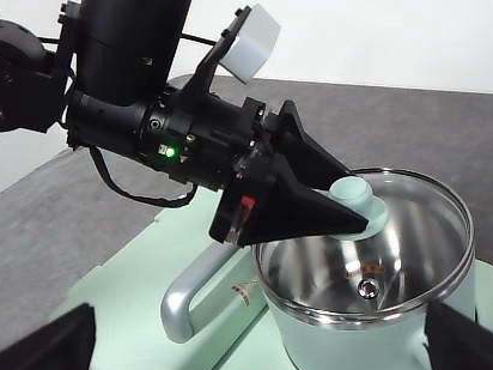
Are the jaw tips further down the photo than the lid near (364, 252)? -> yes
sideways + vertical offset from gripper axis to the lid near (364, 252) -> 8.0 cm to the right; 12.3 cm down
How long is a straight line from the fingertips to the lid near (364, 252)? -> about 30.3 cm
